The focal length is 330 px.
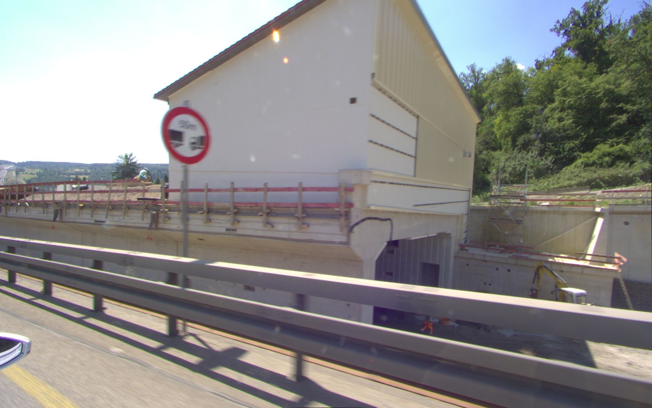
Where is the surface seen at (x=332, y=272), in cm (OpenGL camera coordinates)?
(22, -215, -1194)

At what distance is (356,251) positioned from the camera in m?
10.7

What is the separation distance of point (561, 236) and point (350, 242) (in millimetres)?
25545

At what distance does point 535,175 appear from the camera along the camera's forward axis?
51590mm

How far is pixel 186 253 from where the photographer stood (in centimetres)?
1615

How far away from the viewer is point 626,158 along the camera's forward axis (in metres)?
47.8

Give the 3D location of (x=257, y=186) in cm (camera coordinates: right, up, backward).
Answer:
(-267, 90, -1298)

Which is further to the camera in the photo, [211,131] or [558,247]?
[558,247]

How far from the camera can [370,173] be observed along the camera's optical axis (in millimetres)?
10585

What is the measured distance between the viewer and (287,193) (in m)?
12.3

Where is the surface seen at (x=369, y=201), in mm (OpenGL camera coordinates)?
(1399, 275, -10907)

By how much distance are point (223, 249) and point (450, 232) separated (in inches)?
662

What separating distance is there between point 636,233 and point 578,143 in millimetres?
35057

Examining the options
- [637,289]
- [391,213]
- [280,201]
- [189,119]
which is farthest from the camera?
[637,289]

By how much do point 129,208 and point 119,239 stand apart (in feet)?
13.1

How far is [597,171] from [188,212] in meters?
57.2

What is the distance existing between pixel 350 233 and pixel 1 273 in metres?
9.03

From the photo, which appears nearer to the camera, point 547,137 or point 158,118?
point 158,118

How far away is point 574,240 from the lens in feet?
89.2

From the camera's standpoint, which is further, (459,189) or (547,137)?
(547,137)

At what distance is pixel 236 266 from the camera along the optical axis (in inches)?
568

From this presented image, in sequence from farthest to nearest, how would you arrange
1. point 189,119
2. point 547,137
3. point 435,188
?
point 547,137 → point 435,188 → point 189,119

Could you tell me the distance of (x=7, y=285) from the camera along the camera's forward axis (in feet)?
22.7
